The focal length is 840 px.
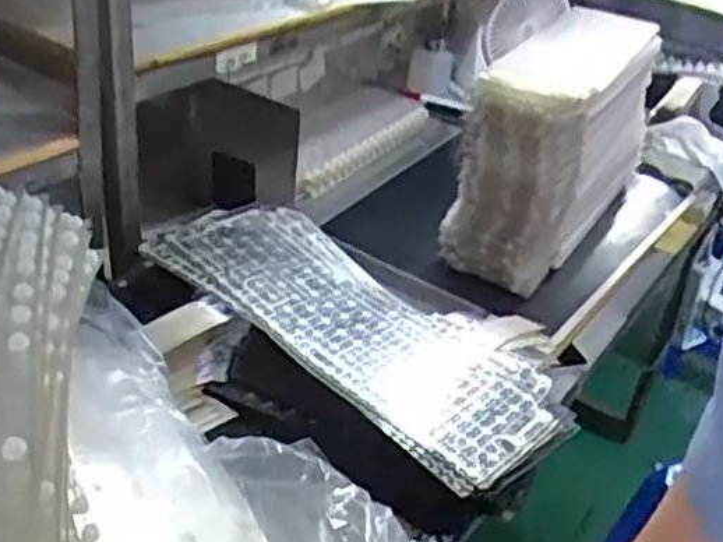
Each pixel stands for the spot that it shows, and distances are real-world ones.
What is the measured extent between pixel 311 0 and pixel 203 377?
606 millimetres

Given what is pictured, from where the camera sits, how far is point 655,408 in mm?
2207

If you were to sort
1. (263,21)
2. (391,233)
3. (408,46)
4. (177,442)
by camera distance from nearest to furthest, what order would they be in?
(177,442) → (263,21) → (391,233) → (408,46)

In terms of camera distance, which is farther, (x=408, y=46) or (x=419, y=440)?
(x=408, y=46)

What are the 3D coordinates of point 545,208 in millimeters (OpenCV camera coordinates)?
(216, -73, 1000)

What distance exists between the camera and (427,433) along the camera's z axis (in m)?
0.657

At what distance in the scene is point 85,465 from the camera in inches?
19.16

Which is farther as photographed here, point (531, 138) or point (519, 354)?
point (531, 138)

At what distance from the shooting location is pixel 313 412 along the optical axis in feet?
2.321

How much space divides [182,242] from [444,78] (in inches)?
43.40

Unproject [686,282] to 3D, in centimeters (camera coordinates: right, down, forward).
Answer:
(78.5, 2.8, 206.9)

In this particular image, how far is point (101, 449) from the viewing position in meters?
0.504

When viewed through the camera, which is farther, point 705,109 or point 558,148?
point 705,109

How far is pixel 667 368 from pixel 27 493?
2.052 m

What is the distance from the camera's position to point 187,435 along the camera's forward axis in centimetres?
56.4

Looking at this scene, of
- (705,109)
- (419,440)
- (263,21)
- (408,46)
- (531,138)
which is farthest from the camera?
(408,46)

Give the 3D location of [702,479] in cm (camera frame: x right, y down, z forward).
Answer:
(13.5, 8.3, 34.0)

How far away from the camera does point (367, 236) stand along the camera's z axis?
4.192ft

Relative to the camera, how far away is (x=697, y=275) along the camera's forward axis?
2.046 m

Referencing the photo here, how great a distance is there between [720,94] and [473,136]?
2.979 feet

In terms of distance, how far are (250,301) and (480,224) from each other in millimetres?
364

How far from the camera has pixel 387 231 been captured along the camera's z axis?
1.323m

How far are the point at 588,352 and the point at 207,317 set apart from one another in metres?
0.743
